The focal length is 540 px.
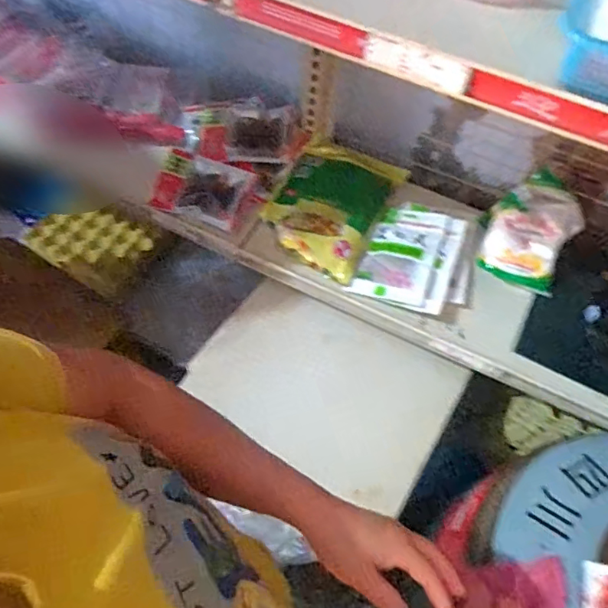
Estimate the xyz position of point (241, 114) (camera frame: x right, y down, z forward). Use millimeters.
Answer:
(-119, -362, 1023)

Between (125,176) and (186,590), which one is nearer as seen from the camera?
(186,590)

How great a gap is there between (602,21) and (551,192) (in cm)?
50.1

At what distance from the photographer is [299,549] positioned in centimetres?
89.3

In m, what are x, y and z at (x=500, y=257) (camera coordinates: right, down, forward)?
(0.343, -0.081, 0.936)

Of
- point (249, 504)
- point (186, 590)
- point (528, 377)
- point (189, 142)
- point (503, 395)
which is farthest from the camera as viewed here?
point (503, 395)

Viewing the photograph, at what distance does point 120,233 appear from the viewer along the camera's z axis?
1.35 m

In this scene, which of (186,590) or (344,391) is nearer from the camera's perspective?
(186,590)

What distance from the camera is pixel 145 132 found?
1.00 meters

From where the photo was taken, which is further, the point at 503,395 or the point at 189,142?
the point at 503,395

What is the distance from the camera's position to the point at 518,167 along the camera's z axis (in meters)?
0.97

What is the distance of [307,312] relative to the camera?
0.94 metres

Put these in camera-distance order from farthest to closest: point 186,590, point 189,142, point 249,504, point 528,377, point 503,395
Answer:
point 503,395 → point 189,142 → point 528,377 → point 249,504 → point 186,590

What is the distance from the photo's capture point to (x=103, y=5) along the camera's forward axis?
1.01 m

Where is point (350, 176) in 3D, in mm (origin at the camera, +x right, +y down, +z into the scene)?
(92, -253, 1065)

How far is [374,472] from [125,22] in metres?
0.95

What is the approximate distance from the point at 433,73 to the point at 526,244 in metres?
0.51

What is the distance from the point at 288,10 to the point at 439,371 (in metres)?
0.60

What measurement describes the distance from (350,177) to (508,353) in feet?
1.49

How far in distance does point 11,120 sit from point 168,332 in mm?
589

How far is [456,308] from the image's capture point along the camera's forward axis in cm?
91.7

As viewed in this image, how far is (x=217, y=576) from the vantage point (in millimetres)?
313

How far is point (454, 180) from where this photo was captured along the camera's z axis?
3.403ft
